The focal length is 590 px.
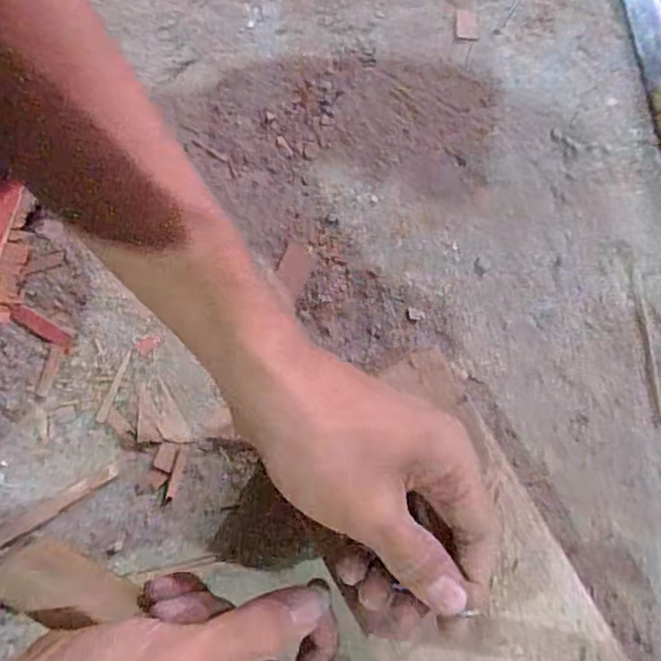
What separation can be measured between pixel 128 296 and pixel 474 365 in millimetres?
236

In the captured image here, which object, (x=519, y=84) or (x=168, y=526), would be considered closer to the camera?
(x=168, y=526)

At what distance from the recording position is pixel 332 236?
40.0 centimetres

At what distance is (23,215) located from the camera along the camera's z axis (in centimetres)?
38.9

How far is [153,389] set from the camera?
384 millimetres

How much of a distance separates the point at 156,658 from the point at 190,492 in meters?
0.168

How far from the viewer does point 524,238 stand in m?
0.398

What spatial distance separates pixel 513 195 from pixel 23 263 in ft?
1.100

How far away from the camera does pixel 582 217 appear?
0.406 meters

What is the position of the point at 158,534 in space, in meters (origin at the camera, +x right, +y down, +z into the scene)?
(-0.109, 0.127, 0.373)

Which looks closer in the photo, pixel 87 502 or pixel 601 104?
pixel 87 502

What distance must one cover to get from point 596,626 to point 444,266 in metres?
0.218

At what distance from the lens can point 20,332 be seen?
39.2 cm

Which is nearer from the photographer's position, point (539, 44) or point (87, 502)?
point (87, 502)

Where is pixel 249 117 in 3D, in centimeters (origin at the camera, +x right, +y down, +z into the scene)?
(-5.9, -15.5, 41.3)

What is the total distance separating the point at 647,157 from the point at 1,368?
0.474 m

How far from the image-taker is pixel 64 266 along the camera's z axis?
1.304ft

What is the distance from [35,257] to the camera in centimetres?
39.7

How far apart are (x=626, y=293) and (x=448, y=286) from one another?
0.121 metres

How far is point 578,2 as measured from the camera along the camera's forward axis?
43.3 centimetres

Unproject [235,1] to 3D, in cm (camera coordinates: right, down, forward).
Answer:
(-7.1, -24.7, 42.3)
